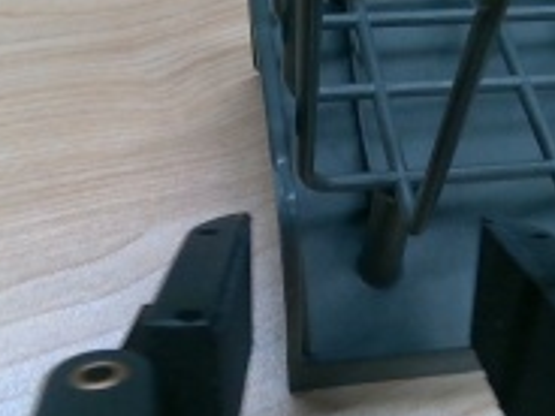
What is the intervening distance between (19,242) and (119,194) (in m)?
0.03

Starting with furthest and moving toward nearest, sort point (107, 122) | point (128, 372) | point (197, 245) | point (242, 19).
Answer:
point (242, 19) > point (107, 122) > point (197, 245) > point (128, 372)

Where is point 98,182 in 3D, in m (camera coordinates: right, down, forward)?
(-0.045, -0.006, 0.167)

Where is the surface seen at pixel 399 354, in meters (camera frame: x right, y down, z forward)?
(0.023, 0.028, 0.124)

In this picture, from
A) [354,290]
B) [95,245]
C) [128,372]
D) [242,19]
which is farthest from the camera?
[242,19]

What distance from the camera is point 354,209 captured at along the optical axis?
136mm

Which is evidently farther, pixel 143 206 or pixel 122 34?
pixel 122 34

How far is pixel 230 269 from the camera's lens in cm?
8.7

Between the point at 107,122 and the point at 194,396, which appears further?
the point at 107,122

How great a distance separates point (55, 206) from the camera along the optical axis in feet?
0.53

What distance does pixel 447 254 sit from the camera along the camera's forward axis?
0.13 meters

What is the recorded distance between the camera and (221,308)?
0.256 feet

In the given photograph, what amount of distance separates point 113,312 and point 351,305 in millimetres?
57

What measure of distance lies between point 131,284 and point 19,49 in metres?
0.09

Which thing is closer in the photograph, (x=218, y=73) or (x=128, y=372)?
(x=128, y=372)

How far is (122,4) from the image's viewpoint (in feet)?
0.67

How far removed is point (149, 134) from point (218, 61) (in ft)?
0.10

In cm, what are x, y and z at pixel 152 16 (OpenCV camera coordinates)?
(-3.8, -5.8, 20.1)

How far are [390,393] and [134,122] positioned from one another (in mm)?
97

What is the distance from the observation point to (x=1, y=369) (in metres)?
0.14

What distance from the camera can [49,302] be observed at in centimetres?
14.8

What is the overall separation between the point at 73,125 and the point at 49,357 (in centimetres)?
6.5

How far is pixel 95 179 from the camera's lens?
0.549 ft
